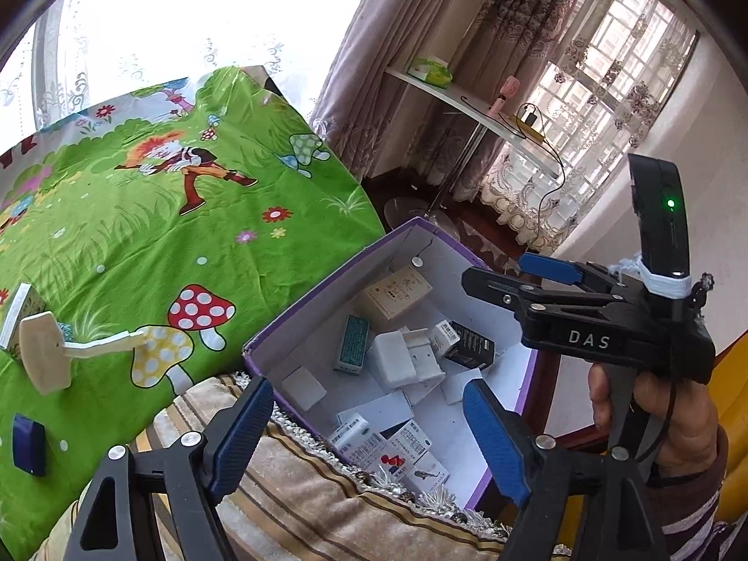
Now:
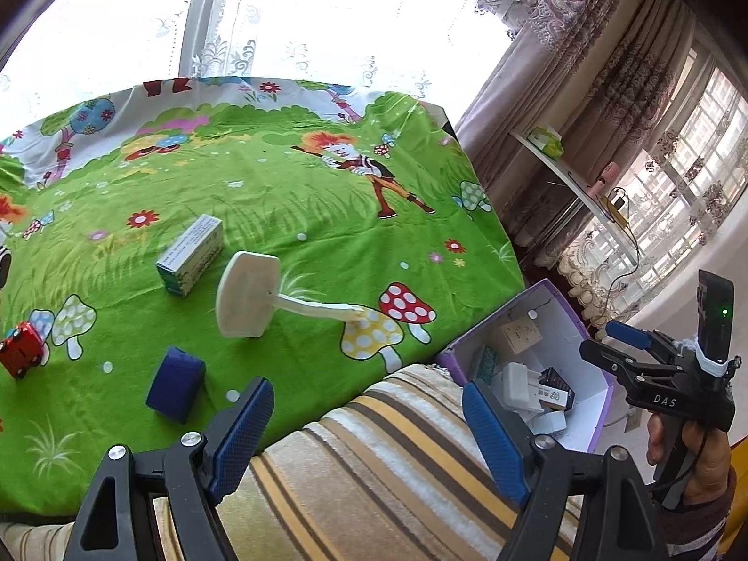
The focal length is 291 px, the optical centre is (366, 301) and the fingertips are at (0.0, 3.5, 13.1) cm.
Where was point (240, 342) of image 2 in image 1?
[60, 394]
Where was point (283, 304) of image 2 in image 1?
[70, 352]
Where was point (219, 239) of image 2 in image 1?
[36, 301]
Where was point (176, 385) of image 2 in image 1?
[24, 446]
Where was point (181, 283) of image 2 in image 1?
[16, 354]
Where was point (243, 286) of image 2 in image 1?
[38, 347]
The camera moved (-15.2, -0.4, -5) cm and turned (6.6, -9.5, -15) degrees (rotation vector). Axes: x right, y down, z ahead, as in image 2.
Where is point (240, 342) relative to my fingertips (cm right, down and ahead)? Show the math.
In image 1: (60, 394)
Lens distortion: too large to triangulate
Depth ~ 21.8 cm
Right of the camera ~ -10.2 cm
Down from the camera ~ 3.3 cm
Offset = (right, down, depth) - fingertips = (-10.2, 3.3, 21.8) - (0.0, 3.5, 13.1) = (-10.2, -0.2, 8.7) cm
Is that point where the fingertips would close? no
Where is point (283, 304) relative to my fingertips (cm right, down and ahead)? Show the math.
In image 1: (70, 352)
Lens distortion: too large to triangulate
Depth ~ 22.1 cm
Right of the camera ~ -6.5 cm
Down from the camera ~ 0.2 cm
Offset = (right, down, depth) - fingertips = (-6.5, 0.2, 22.1) - (0.0, 3.5, 13.1) = (-6.5, -3.3, 9.0) cm
Is that point where the fingertips would close? no
